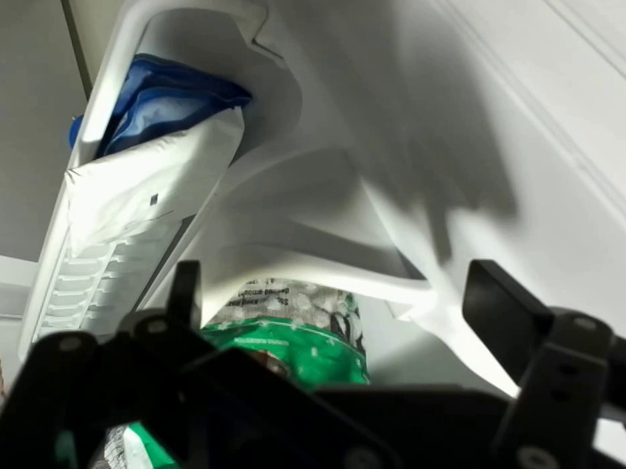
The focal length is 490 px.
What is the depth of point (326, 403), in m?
0.082
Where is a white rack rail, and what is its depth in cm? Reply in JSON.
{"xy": [307, 269], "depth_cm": 18.3}
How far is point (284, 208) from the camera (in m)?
0.205
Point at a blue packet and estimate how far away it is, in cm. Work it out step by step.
Location: (174, 98)
Edges: (150, 55), (175, 131)
Apparent span = sqrt((175 - 150)^2 + (131 - 55)^2) = 80 px
Actual span ≈ 5.6 cm
Distance from the camera = focal length * actual span / apparent span = 490 * 5.6 / 80 = 34.3 cm
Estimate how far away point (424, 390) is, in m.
0.096
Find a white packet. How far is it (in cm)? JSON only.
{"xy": [160, 172], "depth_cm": 35.2}
